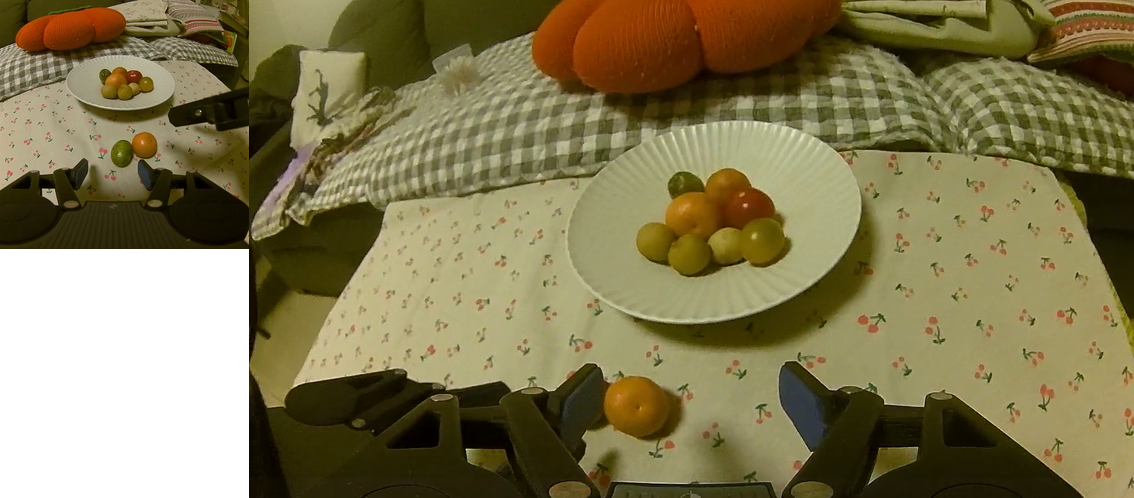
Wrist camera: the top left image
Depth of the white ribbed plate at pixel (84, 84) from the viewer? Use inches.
Close to 10.6 in.

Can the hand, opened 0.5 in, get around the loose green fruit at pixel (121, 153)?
No.

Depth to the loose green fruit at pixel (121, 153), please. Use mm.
The loose green fruit at pixel (121, 153) sits about 174 mm away.

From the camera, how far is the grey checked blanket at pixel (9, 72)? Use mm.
275 mm or so.

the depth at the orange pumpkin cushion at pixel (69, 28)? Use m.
Approximately 0.262 m.

